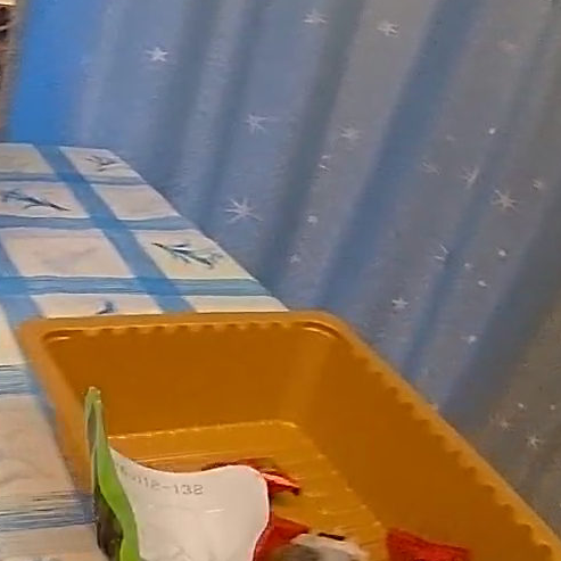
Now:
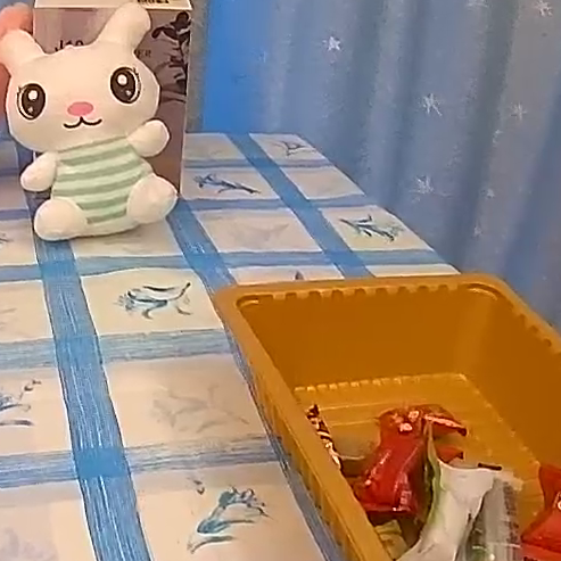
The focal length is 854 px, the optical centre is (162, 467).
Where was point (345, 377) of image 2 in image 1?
[162, 424]
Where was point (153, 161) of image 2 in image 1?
out of view
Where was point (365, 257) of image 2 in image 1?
[183, 286]
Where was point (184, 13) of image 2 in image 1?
[5, 8]
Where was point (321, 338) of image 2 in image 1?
[137, 380]
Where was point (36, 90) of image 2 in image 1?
out of view
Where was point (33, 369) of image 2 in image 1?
out of view
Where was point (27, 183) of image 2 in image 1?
out of view
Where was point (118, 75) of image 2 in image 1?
out of view
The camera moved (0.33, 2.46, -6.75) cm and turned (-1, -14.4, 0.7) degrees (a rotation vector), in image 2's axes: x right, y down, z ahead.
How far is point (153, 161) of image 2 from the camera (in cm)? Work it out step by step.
Same point in image 1: out of view, so can't triangulate
Depth by eye ≈ 71.0 cm
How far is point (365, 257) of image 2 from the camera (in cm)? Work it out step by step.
Same point in image 1: (183, 286)
Lens distortion: too large to triangulate
Depth by eye ≈ 68.8 cm
